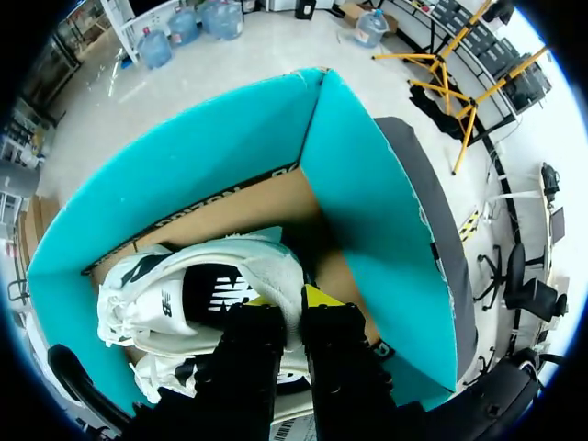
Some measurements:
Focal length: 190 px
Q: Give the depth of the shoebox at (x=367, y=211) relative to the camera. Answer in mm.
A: 135
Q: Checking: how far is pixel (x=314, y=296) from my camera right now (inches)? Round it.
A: 4
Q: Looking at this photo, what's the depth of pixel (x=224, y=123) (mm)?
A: 103
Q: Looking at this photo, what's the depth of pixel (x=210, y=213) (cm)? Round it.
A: 22
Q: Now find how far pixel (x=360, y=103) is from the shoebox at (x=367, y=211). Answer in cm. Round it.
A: 8
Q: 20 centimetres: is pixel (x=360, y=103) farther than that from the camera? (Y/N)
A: N.
